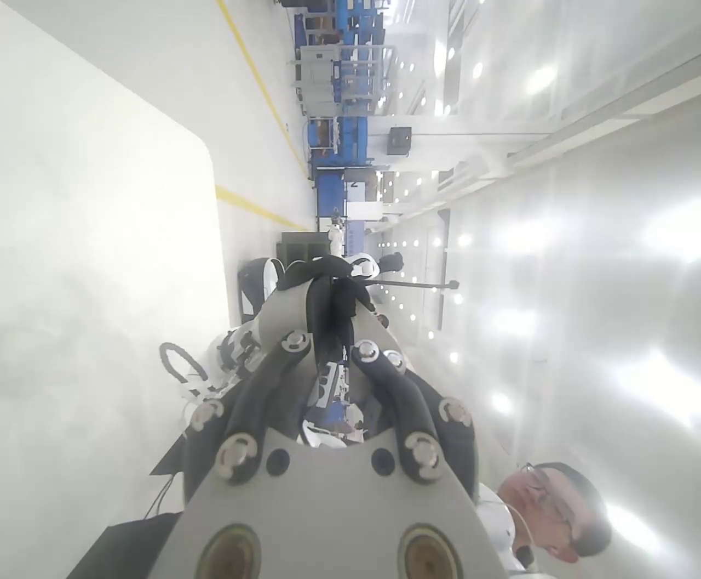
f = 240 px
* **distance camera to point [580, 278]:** 5377 millimeters.
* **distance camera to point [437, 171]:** 7512 millimeters.
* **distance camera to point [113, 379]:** 341 millimeters.
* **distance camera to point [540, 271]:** 5945 millimeters.
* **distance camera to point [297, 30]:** 4624 millimeters.
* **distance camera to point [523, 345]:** 5998 millimeters.
